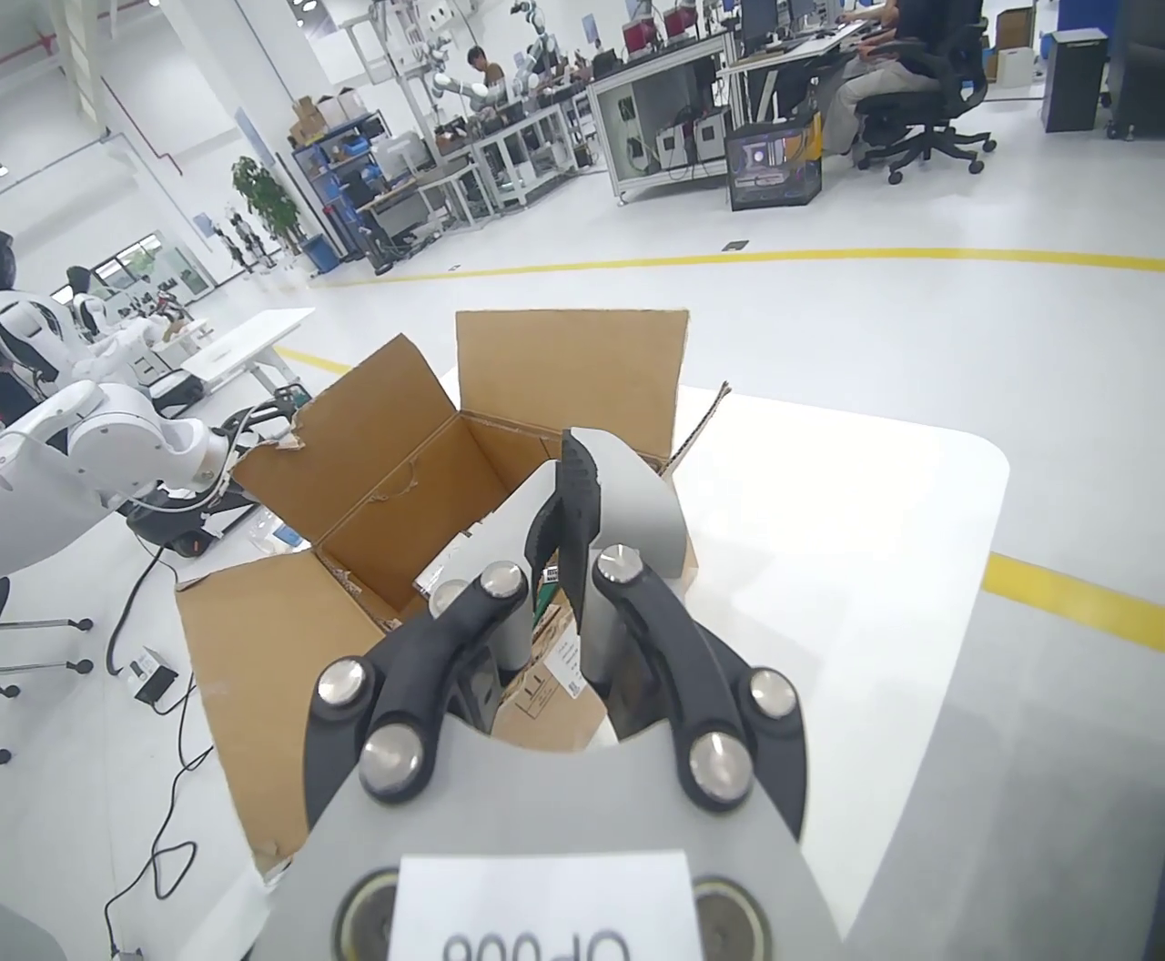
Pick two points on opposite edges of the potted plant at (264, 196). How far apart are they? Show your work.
Physical size ~ 110.0 cm
Edges: (235, 163), (302, 239)
Size in the image = sqrt((302 - 235)**2 + (239 - 163)**2) = 101 px
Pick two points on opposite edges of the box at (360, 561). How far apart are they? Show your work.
Physical size ~ 40.2 cm
Edges: (208, 717), (607, 311)
Size in the image = sqrt((607 - 208)**2 + (717 - 311)**2) = 569 px
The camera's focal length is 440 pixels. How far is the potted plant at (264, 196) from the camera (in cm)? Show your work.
Distance = focal length * physical size / size in the image = 440 * 110.0 / 101 = 479.2 cm
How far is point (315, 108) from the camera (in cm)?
468.1
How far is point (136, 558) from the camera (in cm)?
212.8
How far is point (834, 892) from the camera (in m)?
0.26
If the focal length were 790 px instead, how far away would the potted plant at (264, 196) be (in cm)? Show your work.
Distance = focal length * physical size / size in the image = 790 * 110.0 / 101 = 860.4 cm
